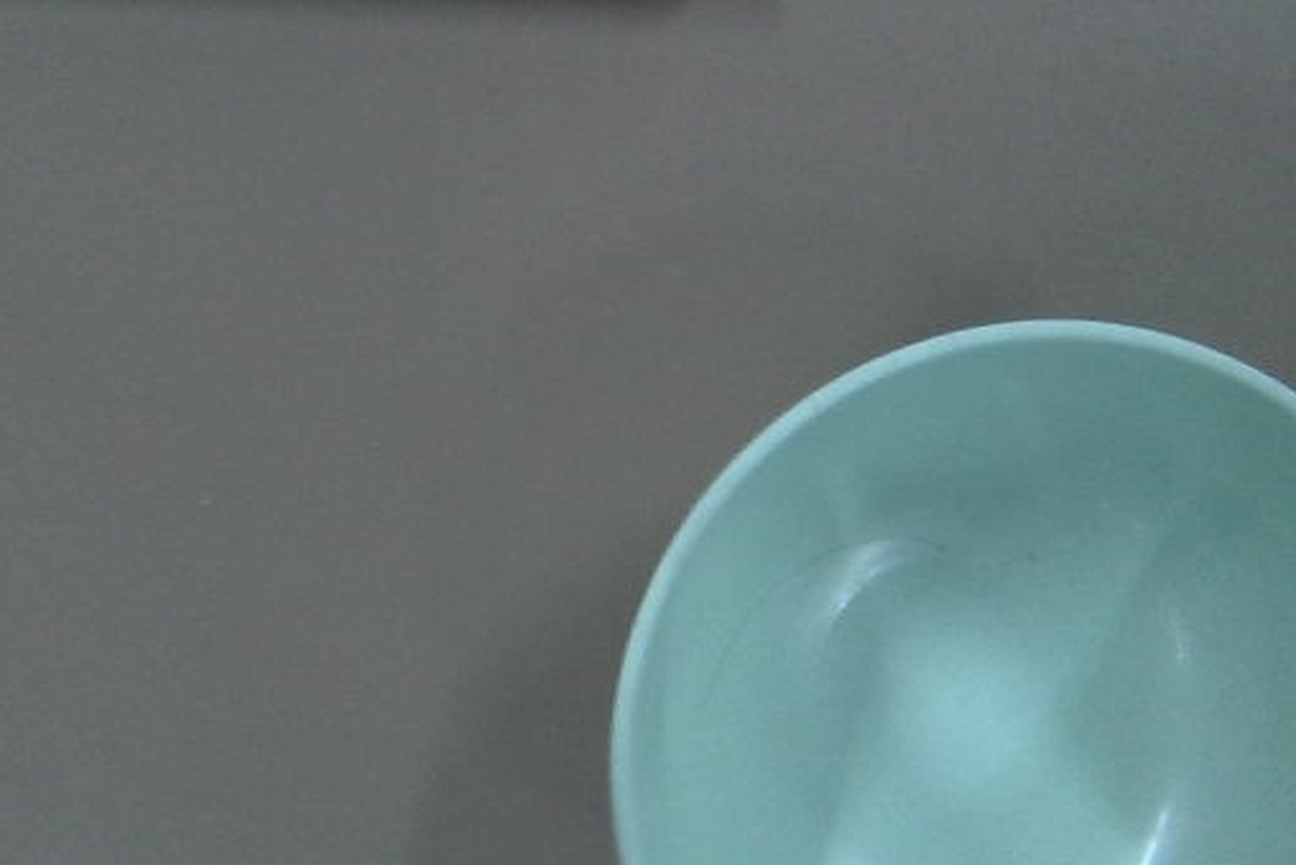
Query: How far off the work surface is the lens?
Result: 9.3 inches.
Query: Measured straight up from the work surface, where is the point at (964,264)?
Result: 0.0 inches.
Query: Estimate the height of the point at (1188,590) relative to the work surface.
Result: 0.6 inches.
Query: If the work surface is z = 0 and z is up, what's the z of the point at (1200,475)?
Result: 1.2 inches.
